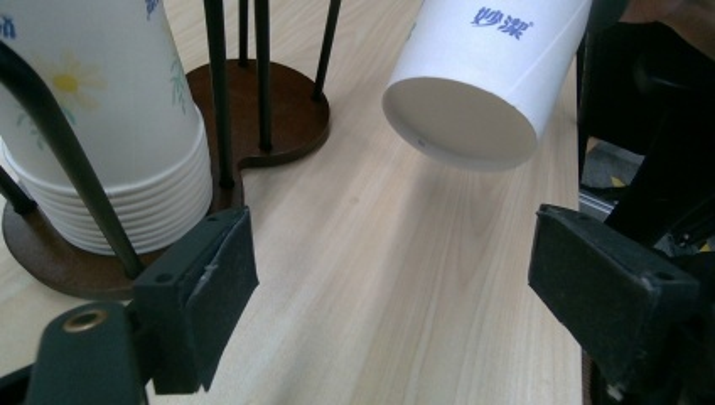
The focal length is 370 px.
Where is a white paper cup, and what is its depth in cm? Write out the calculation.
Location: (469, 97)
Endpoints: (408, 37), (557, 97)
Apparent size = √((557 − 408)² + (97 − 37)²) = 161 px
Physical size ≈ 4.9 cm
Depth = focal length × physical size / apparent size = 370 × 4.9 / 161 = 11.3 cm
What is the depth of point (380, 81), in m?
0.323
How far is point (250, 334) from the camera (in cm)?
16.9
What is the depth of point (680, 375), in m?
0.060
